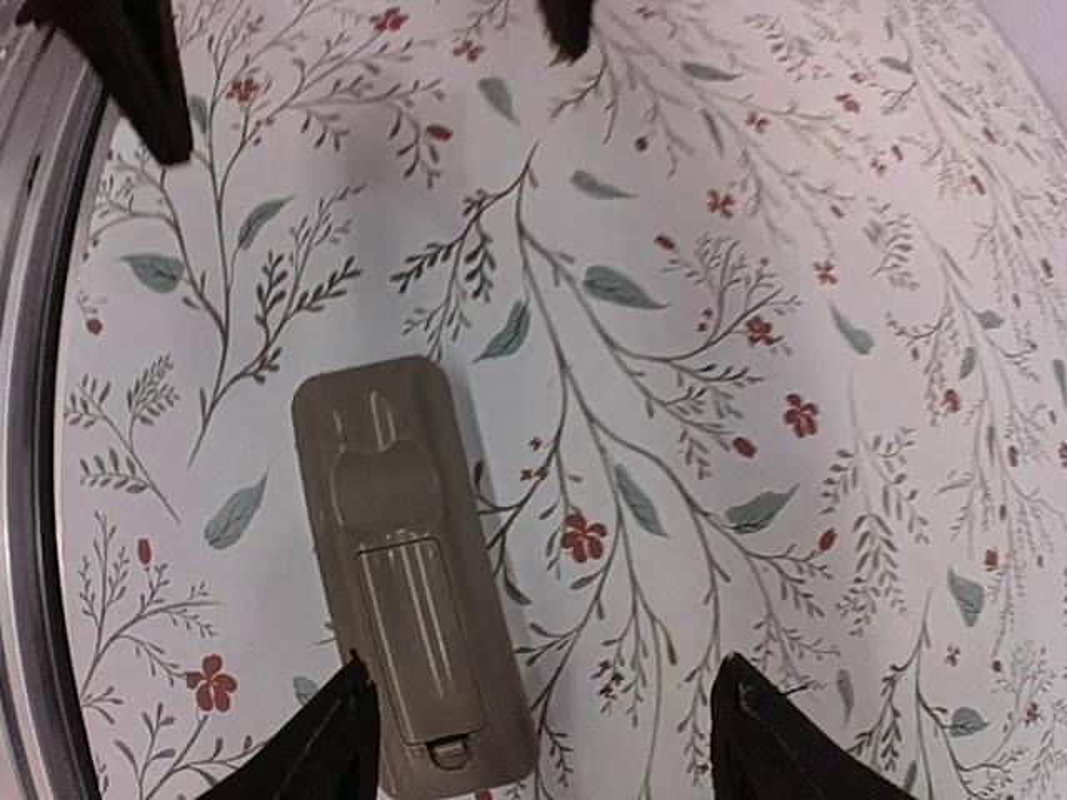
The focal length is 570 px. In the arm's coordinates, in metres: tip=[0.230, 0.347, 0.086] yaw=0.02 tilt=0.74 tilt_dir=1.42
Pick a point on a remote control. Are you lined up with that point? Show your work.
Remote control: pixel (400, 567)
Where the gripper would land, going straight down: (512, 643)
Offset right in the picture ≈ -0.031 m
Offset up in the picture ≈ 0.023 m
Picture right, in the arm's axes = (cos(yaw), sin(yaw)) = (cos(0.02), sin(0.02)) = (1.000, 0.020)
Picture up, in the arm's axes = (-sin(yaw), cos(yaw)) = (-0.020, 1.000)
Move = offset right × picture right + offset up × picture up = -0.031 × (1.000, 0.020) + 0.023 × (-0.020, 1.000) = (-0.031, 0.022) m
New position = tip + move = (0.230, 0.347) + (-0.031, 0.022) = (0.199, 0.369) m
Length of the move = √((-0.031)² + 0.022²) = 0.038 m
Lined up (within 0.02 m)? 0.038 ≥ 0.02, so no
